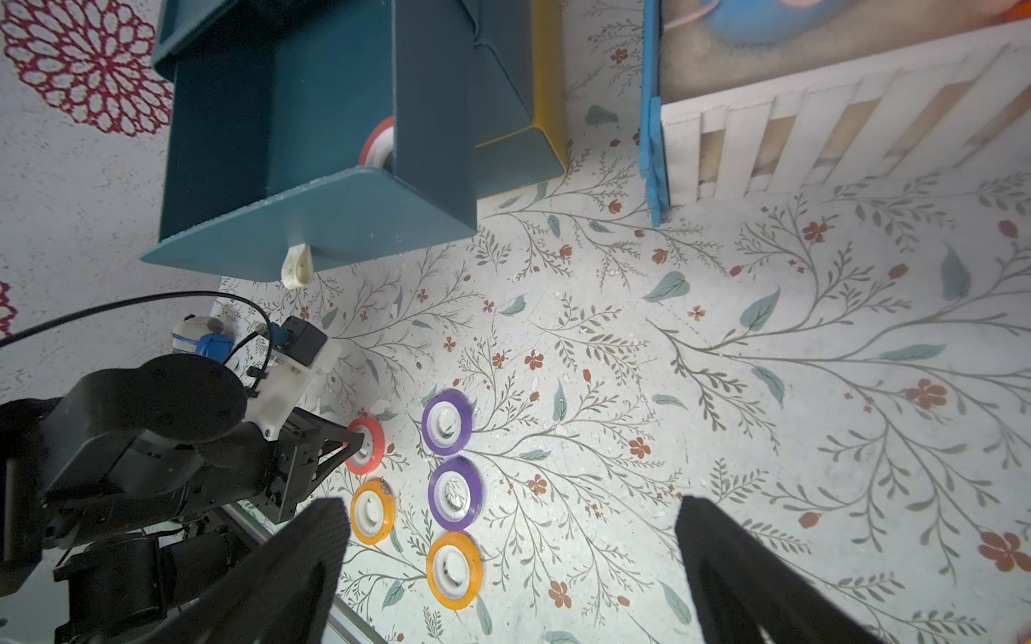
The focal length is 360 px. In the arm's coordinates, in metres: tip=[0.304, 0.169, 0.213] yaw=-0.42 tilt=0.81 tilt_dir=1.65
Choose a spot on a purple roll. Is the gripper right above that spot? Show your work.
Purple roll: at (456, 486)
Spot straight below the gripper: (633, 446)
Gap right in the picture ≈ -0.162 m
Gap up in the picture ≈ -0.042 m
Picture right, in the arm's axes = (cos(yaw), sin(yaw)) = (cos(-0.42), sin(-0.42)) = (0.913, -0.408)
Picture up, in the arm's axes = (-sin(yaw), cos(yaw)) = (0.408, 0.913)
Move = gap right × picture right + gap up × picture up = -0.162 × (0.913, -0.408) + (-0.042) × (0.408, 0.913) = (-0.165, 0.028) m
Goal = tip + move = (0.304, 0.169) + (-0.165, 0.028) = (0.139, 0.197) m
Distance to move = √((-0.165)² + 0.028²) = 0.167 m
Lined up (within 0.02 m)? 0.167 ≥ 0.02, so no
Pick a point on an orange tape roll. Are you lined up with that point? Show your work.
Orange tape roll: at (452, 562)
Spot straight below the gripper: (633, 446)
Gap right in the picture ≈ -0.164 m
Gap up in the picture ≈ -0.102 m
Picture right, in the arm's axes = (cos(yaw), sin(yaw)) = (cos(-0.42), sin(-0.42)) = (0.913, -0.408)
Picture up, in the arm's axes = (-sin(yaw), cos(yaw)) = (0.408, 0.913)
Move = gap right × picture right + gap up × picture up = -0.164 × (0.913, -0.408) + (-0.102) × (0.408, 0.913) = (-0.191, -0.026) m
Goal = tip + move = (0.304, 0.169) + (-0.191, -0.026) = (0.113, 0.143) m
Distance to move = √((-0.191)² + (-0.026)²) = 0.193 m
Lined up (within 0.02 m)? 0.193 ≥ 0.02, so no
